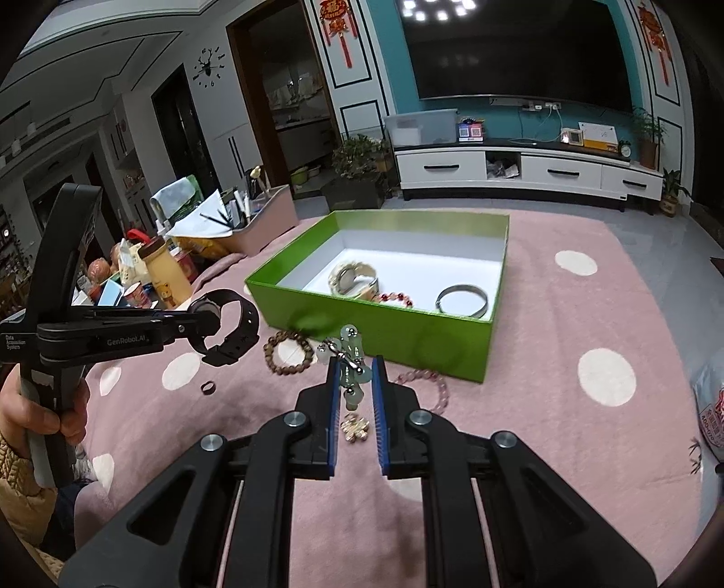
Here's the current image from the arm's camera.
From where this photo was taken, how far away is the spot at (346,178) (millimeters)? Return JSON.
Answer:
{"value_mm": 1952}
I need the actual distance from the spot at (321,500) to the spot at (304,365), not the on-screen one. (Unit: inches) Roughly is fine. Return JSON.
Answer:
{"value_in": 6}
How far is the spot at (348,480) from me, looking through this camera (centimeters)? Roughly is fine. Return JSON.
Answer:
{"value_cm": 18}
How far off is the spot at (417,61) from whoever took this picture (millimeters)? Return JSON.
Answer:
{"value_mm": 1407}
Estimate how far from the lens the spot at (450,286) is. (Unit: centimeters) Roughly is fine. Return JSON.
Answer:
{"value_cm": 33}
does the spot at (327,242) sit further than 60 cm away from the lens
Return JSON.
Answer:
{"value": false}
